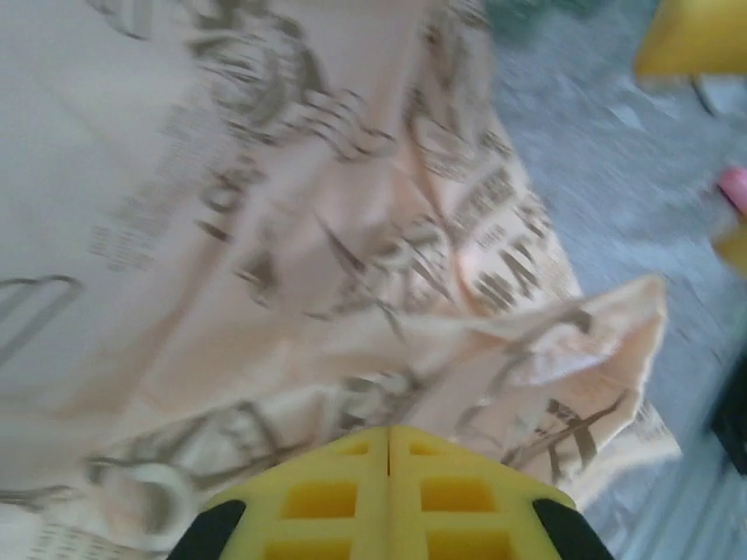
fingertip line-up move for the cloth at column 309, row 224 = 35 mm to the left; 4 mm up
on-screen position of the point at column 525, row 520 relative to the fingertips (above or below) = below
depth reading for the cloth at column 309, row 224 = 211 mm
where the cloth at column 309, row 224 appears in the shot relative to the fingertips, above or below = above
